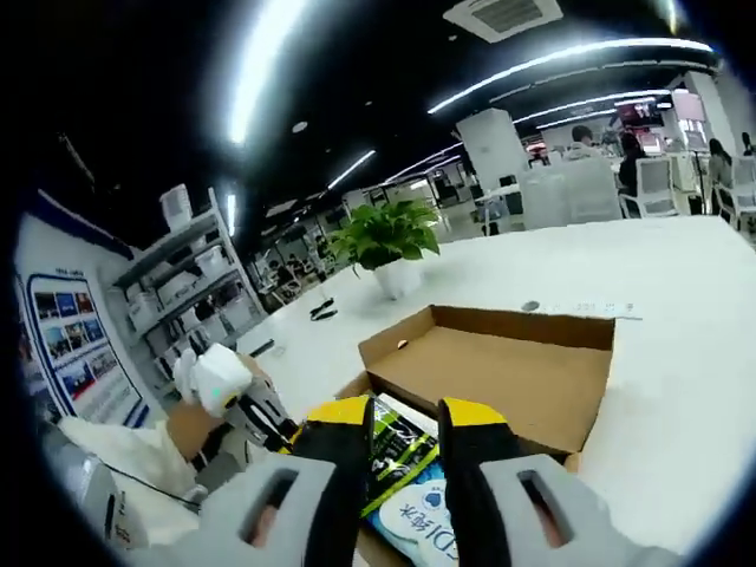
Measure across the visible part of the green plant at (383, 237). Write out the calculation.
Physical size ≈ 17.7 cm
Edges: (381, 207), (386, 263)
Apparent size = √((386 - 381)² + (263 - 207)²) = 56 px
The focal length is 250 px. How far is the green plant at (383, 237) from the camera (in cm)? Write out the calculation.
Depth = focal length × physical size / apparent size = 250 × 17.7 / 56 = 79.0 cm
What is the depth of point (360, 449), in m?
0.061
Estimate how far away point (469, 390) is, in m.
0.237
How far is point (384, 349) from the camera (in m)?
0.366
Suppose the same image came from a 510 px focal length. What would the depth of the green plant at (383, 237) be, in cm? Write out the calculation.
Depth = focal length × physical size / apparent size = 510 × 17.7 / 56 = 161.2 cm
